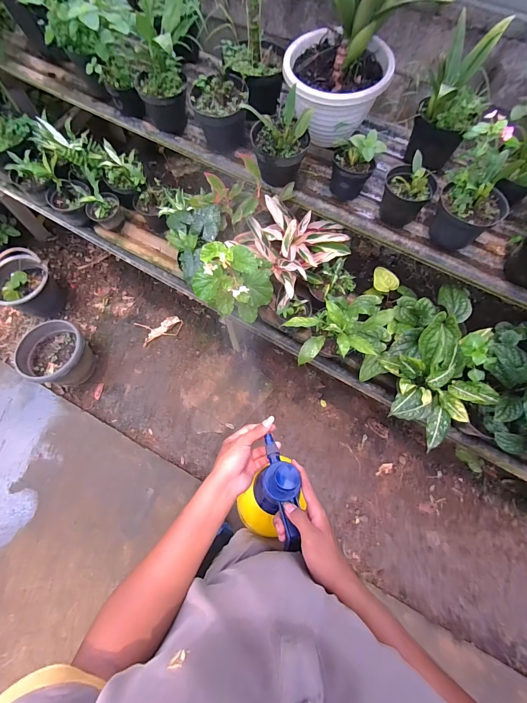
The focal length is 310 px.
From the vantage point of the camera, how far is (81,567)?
1.26m

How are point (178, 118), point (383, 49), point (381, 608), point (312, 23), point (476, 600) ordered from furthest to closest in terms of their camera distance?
point (312, 23) → point (476, 600) → point (178, 118) → point (383, 49) → point (381, 608)

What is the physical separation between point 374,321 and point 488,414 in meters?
0.43

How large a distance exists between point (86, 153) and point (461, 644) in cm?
242.2

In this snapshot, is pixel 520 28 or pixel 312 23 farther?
pixel 312 23

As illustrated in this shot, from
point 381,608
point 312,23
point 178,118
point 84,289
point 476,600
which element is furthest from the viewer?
point 84,289

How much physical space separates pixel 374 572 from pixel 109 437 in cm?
128.2

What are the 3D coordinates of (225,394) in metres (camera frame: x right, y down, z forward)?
(-0.190, 0.212, 1.541)

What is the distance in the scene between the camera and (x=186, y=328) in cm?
168.0

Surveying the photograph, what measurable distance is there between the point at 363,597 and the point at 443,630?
124.2cm

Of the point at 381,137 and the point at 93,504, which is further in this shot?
the point at 93,504

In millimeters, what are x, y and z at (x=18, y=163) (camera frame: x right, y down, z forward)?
(-1004, -772, 1278)

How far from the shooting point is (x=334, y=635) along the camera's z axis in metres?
0.25

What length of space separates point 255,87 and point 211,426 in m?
1.37

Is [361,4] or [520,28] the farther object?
[520,28]

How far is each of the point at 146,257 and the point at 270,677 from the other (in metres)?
1.35

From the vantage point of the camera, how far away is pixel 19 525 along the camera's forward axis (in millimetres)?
1311

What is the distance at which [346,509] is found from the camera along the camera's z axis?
1340 mm

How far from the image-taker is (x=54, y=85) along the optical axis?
4.188 feet

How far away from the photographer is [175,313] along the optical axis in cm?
172.6

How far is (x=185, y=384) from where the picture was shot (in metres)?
1.55

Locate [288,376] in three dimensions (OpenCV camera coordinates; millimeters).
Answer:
(126, 126, 1596)

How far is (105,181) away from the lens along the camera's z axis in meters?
1.27
